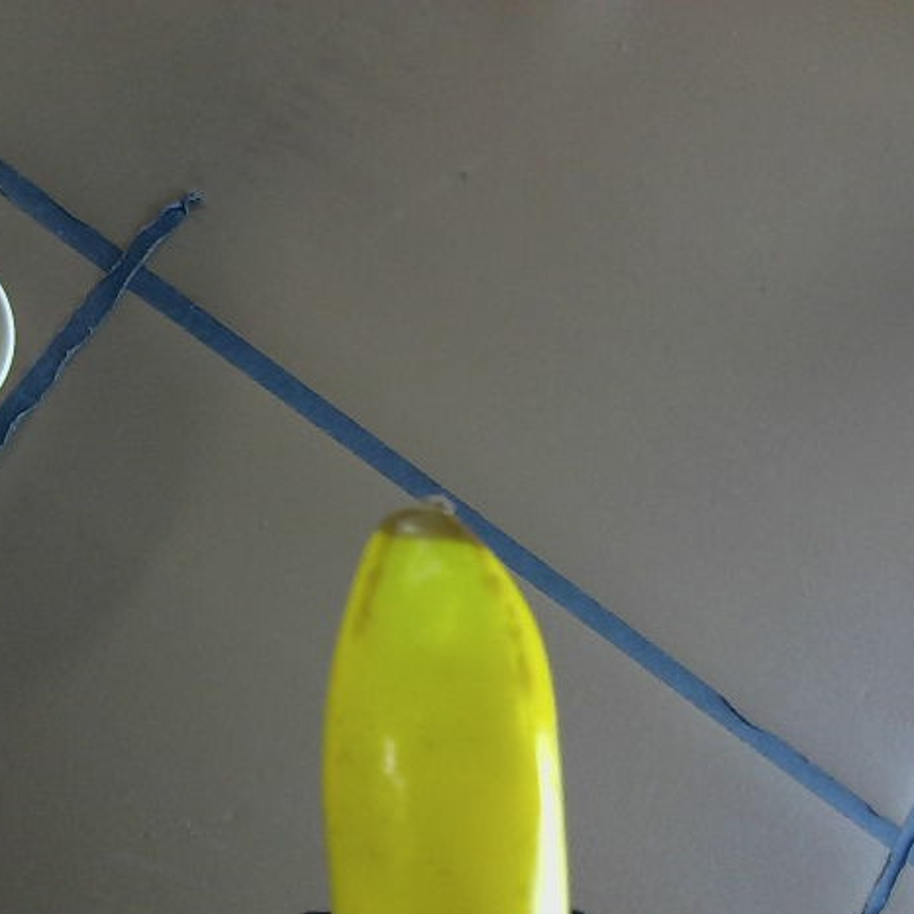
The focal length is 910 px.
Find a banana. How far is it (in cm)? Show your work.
Position in the image: (442, 763)
Endpoints: (327, 730), (556, 721)
Span in the image = √((556 - 327)² + (730 - 721)²) = 229 px
True span ≈ 3.7 cm
Depth = focal length · true span / span in the image = 910 · 3.7 / 229 = 14.7 cm
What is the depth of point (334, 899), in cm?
14.5
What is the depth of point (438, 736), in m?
0.136
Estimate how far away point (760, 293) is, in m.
0.391
